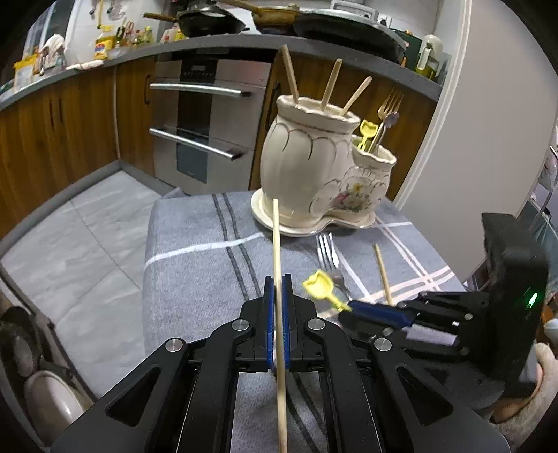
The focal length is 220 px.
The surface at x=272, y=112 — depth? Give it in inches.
About 21.5 in from the camera.

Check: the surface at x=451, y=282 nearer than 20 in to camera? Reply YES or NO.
YES

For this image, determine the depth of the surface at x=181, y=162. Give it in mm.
The surface at x=181, y=162 sits about 830 mm away.

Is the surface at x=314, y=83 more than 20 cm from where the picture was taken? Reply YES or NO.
YES

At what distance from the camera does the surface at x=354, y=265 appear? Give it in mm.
The depth is 251 mm.

